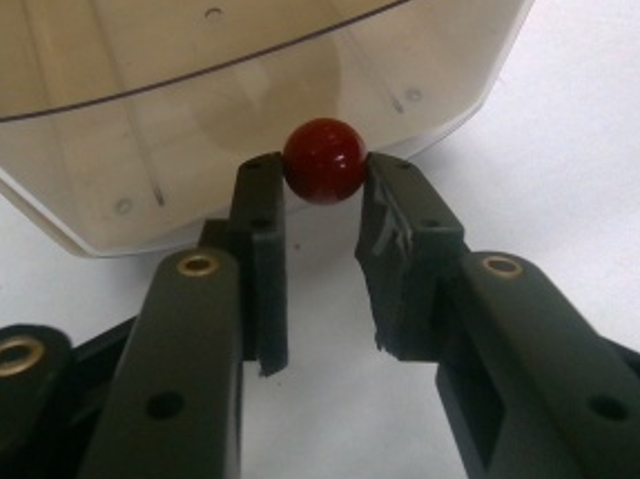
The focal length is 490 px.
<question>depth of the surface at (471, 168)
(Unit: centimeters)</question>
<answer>~16.3cm</answer>
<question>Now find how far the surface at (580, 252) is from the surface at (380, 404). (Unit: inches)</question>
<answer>~3.0in</answer>
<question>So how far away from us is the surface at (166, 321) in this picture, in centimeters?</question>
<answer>~6.6cm</answer>
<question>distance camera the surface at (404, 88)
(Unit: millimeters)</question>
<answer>~147mm</answer>
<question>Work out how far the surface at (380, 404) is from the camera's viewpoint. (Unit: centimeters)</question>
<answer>~13.3cm</answer>
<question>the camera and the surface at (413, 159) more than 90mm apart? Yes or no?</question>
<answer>Yes</answer>
